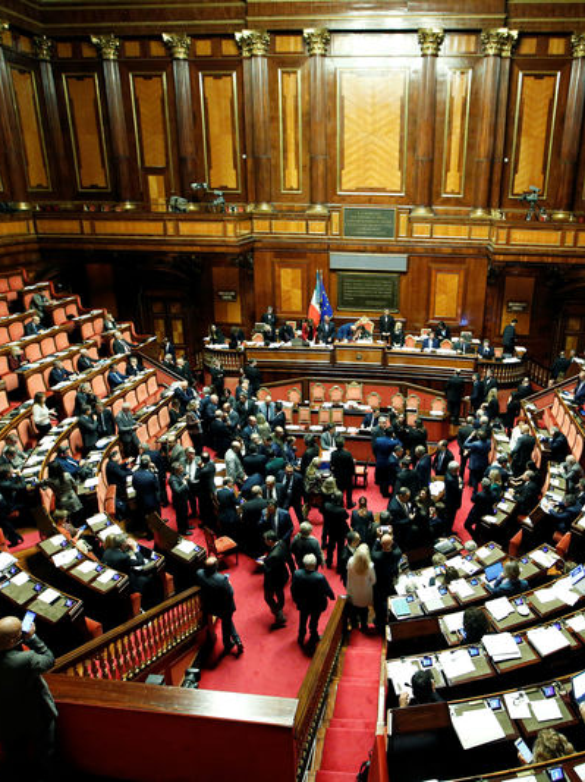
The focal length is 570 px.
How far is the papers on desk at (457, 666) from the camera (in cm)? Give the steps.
Edges: (439, 664), (474, 664)
Physical size ≈ 30.6 cm
Size in pixels = 474 - 439 = 35 px
Distance from the camera = focal length × physical size / size in pixels = 570 × 30.6 / 35 = 498.3 cm
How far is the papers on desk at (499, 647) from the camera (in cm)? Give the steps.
Edges: (485, 650), (518, 644)
Physical size ≈ 29.5 cm
Size in pixels = √((518 - 485)² + (650 - 644)²) = 34 px
Distance from the camera = focal length × physical size / size in pixels = 570 × 29.5 / 34 = 494.6 cm
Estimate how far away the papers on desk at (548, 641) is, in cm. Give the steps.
Edges: (531, 645), (563, 631)
Physical size ≈ 31.7 cm
Size in pixels = √((563 - 531)² + (645 - 631)²) = 35 px
Distance from the camera = focal length × physical size / size in pixels = 570 × 31.7 / 35 = 516.3 cm
